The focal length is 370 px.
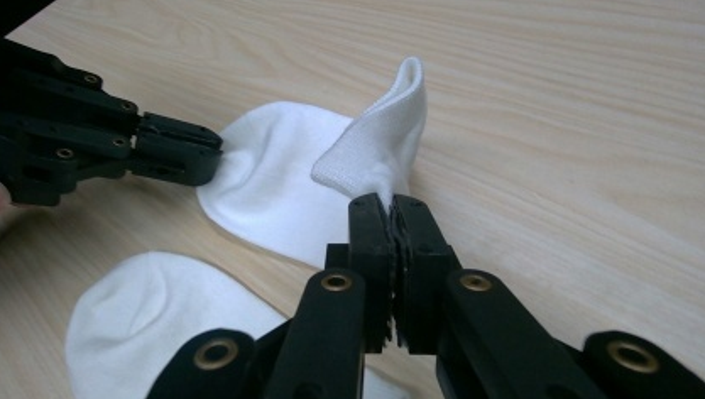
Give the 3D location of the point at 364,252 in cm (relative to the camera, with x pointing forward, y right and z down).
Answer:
(7.7, 0.2, 1.1)

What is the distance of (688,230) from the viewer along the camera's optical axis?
149mm

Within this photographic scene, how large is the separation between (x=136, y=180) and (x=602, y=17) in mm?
294

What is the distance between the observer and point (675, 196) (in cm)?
15.7

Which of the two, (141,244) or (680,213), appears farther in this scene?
(141,244)

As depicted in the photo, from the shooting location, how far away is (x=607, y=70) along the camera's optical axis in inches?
7.73

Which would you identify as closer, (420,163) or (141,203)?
(420,163)

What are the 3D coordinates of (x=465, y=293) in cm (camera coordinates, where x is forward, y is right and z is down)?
(6.9, 2.1, 1.8)

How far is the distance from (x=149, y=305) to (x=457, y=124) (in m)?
0.179

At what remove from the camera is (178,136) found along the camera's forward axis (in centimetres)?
18.4

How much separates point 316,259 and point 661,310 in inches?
5.44

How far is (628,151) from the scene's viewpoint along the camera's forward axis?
171 millimetres

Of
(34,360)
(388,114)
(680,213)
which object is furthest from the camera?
(34,360)

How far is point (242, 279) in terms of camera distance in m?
0.174

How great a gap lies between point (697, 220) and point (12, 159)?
0.274m

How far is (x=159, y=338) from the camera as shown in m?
0.165

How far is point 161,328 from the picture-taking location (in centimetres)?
16.6

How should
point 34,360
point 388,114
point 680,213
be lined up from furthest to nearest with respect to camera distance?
point 34,360 → point 680,213 → point 388,114

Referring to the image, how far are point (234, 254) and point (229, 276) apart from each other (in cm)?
1.3

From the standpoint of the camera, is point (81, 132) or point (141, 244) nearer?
point (81, 132)

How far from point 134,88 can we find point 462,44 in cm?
22.9

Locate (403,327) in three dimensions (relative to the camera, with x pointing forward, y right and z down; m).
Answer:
(0.081, 0.011, 0.028)

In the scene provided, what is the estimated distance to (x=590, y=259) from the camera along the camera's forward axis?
150 millimetres
